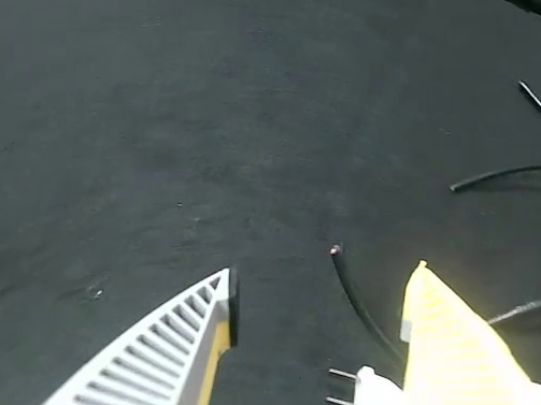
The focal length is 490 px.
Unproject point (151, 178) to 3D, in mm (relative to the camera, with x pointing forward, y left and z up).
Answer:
(270, 66, 13)

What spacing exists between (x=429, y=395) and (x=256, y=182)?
0.649ft

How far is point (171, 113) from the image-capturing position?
29.7 centimetres

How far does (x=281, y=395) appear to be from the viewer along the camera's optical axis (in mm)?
217

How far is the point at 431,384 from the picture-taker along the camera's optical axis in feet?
0.294

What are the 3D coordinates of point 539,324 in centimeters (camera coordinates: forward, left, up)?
(24.7, -13.3, -6.1)

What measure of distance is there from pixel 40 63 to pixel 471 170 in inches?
10.85

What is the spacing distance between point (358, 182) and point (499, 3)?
0.733ft

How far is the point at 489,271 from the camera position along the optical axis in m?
0.260

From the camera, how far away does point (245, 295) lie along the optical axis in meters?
0.240

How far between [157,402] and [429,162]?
0.247 m

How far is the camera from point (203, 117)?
29.8cm

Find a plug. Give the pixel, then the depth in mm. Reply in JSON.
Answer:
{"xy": [369, 399], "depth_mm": 209}

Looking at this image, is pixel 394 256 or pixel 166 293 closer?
pixel 166 293

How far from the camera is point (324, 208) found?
0.890 feet

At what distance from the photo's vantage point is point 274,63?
1.080 feet

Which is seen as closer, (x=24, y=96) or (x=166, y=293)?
(x=166, y=293)

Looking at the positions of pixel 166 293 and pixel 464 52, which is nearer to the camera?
pixel 166 293
